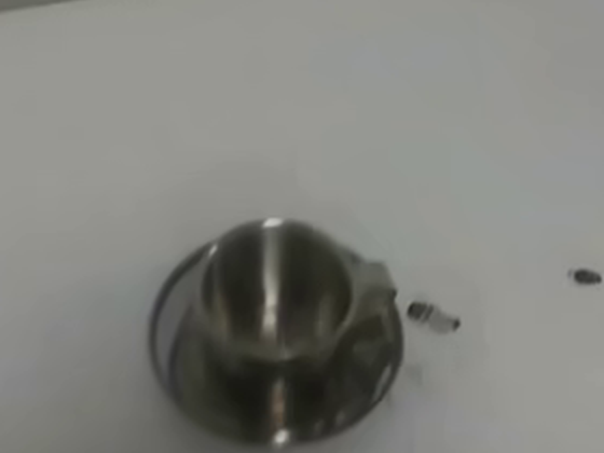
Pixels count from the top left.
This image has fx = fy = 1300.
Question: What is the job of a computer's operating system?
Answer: It manages the computer's hardware and lets other programs run.

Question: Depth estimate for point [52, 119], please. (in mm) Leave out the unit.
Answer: 563

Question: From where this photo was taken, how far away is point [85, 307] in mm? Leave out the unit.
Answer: 509

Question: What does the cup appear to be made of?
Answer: Shiny metal, like stainless steel

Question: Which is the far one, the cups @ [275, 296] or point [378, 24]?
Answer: point [378, 24]

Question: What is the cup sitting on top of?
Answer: The cup is sitting on a round saucer.

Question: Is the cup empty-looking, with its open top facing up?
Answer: Yes, the cup is open side up and looks empty.

